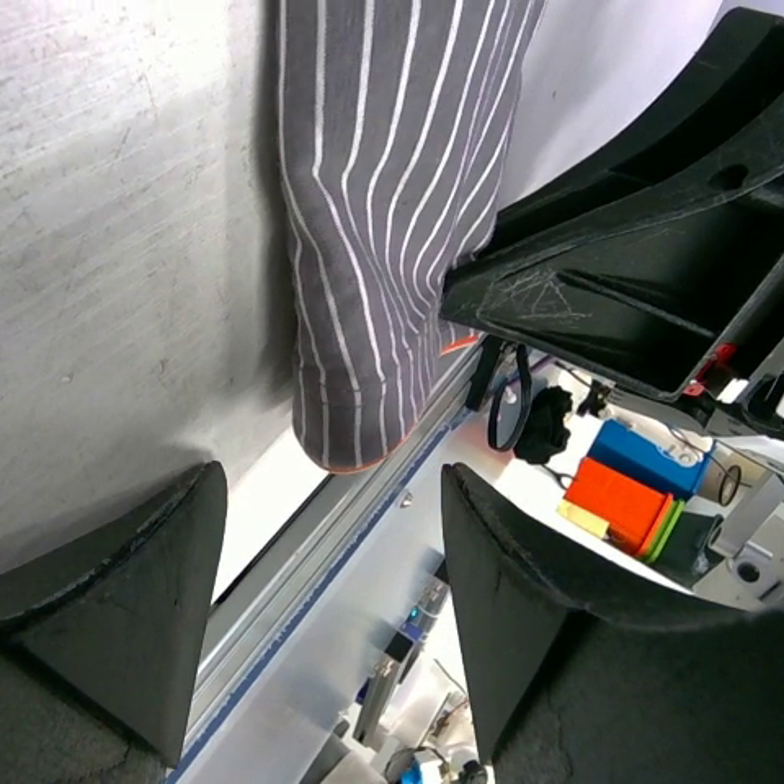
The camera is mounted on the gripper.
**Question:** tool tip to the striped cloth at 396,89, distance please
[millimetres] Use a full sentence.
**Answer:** From the end effector fingertips to the striped cloth at 396,89 it is 82 mm.

